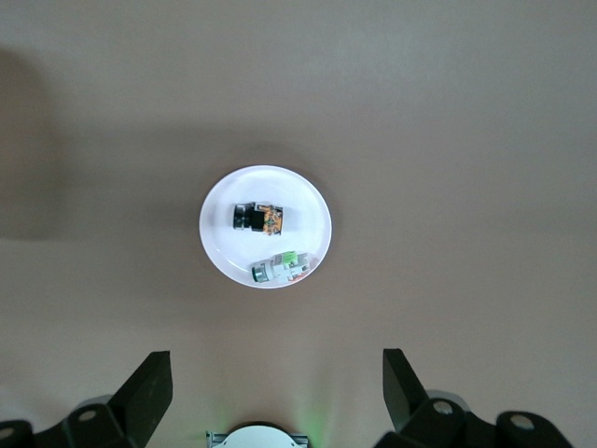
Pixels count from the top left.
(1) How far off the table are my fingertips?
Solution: 14.1 inches
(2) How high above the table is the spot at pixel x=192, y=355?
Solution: 0.0 inches
